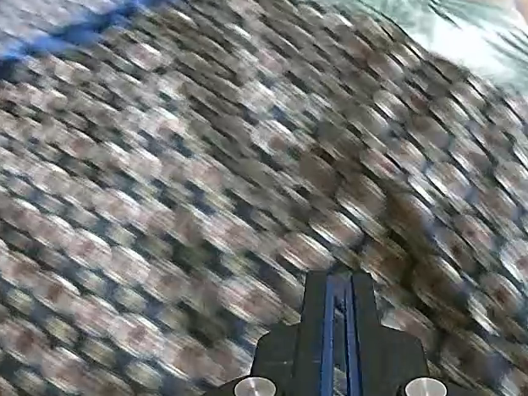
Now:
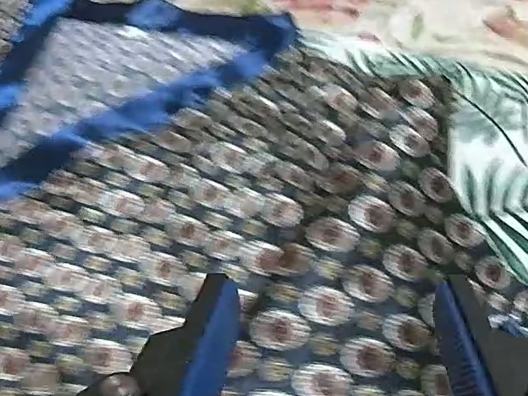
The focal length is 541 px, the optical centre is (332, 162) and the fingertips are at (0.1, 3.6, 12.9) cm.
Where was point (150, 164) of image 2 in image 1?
[76, 69]
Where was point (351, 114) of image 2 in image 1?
[257, 21]
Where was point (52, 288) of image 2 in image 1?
out of view
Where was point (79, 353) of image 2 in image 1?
out of view
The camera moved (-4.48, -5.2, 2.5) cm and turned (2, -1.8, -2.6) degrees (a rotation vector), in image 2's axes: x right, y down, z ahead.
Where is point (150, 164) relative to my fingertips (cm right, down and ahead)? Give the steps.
Same point in image 1: (76, 69)
Lens distortion: too large to triangulate
Depth by eye ≈ 27.7 cm
Right of the camera ≈ -9.7 cm
Down from the camera ≈ 0.1 cm
Offset = (right, down, depth) - fingertips = (-9.7, 0.1, 27.7) - (0.1, 3.6, 12.9) = (-9.8, -3.5, 14.8) cm
Between the fingers? no
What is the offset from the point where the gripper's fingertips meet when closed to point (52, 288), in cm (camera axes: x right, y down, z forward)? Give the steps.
Same point in image 1: out of view, so can't triangulate
Depth by eye ≈ 21.0 cm
Right of the camera ≈ -12.3 cm
Down from the camera ≈ 5.5 cm
Offset = (right, down, depth) - fingertips = (-12.3, 5.5, 21.0) - (0.1, 3.6, 12.9) = (-12.4, 1.9, 8.1) cm
Between the fingers? no
